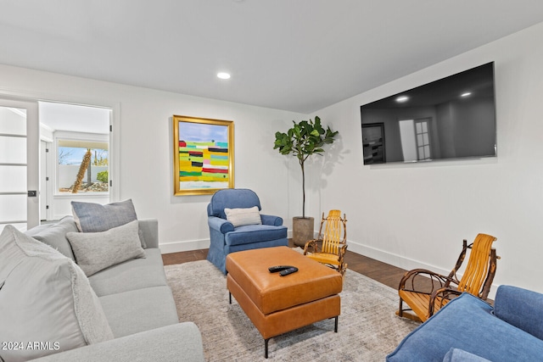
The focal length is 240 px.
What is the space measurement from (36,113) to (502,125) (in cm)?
540

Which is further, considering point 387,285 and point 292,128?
point 292,128

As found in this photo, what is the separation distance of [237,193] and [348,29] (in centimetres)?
254

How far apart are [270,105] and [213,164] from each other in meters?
1.53

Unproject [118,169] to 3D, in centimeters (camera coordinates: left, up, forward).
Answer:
(224, 16, 356)

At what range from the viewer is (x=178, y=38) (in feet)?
7.77

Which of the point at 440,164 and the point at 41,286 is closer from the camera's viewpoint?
the point at 41,286

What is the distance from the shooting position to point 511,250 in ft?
7.63

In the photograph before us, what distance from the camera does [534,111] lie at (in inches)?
86.0

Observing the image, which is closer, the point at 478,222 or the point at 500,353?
the point at 500,353

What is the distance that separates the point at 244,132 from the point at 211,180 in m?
1.06

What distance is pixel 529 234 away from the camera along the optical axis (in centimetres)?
222

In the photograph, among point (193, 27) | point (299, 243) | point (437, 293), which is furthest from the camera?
point (299, 243)

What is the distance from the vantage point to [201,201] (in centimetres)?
416

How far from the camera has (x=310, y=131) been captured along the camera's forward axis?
4285 mm

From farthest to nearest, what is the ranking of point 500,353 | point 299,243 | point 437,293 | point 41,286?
point 299,243 > point 437,293 > point 500,353 > point 41,286

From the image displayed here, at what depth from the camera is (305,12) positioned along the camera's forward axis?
1.99 m

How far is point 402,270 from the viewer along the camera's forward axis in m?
3.20

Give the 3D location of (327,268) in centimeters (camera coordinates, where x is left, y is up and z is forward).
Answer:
(-45, -71, 196)

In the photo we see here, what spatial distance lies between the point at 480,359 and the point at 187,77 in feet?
12.0

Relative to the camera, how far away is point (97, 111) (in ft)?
16.0

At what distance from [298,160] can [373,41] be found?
2802 millimetres

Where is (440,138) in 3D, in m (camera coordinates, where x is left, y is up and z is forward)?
(-1.91, 0.48, 2.75)
